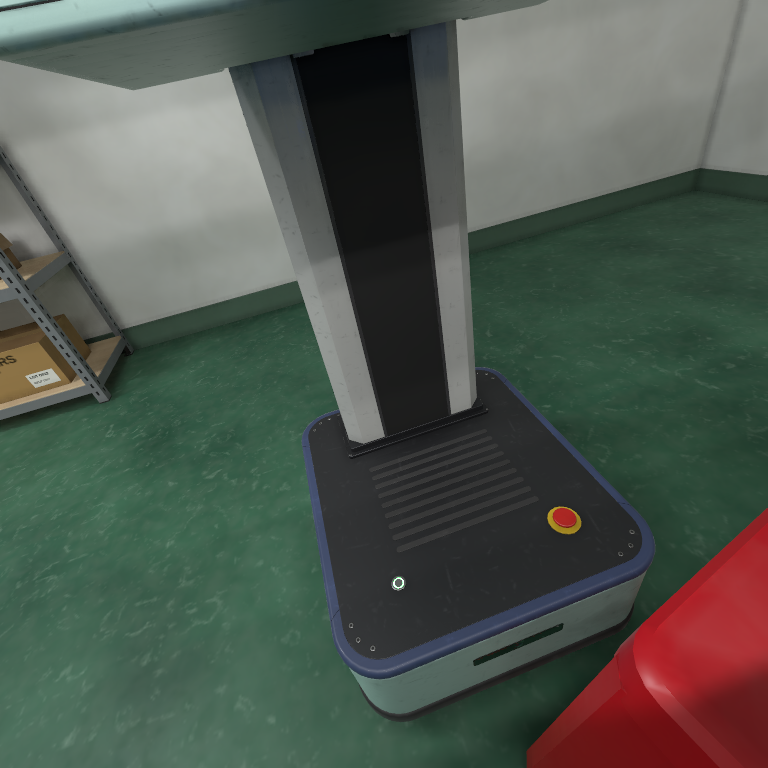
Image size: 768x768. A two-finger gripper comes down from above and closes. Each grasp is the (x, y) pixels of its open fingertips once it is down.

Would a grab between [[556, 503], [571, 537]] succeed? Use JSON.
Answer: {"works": true}

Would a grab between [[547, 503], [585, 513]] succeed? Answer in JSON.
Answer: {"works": false, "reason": "slips"}

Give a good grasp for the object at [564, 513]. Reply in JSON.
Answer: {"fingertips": [[544, 515], [584, 525]]}

